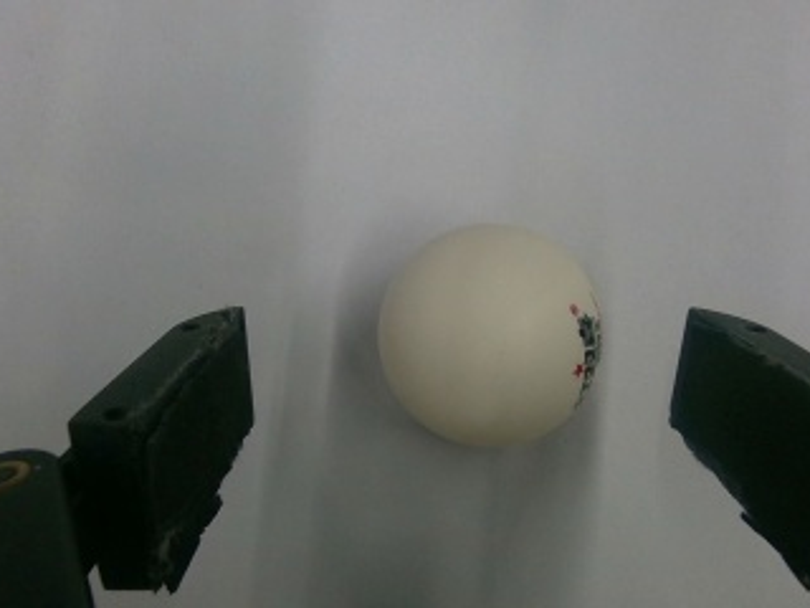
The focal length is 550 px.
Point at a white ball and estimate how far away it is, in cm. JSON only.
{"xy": [492, 320], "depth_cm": 8.5}
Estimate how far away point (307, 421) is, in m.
0.12
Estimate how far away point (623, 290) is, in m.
0.13
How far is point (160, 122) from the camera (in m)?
0.12
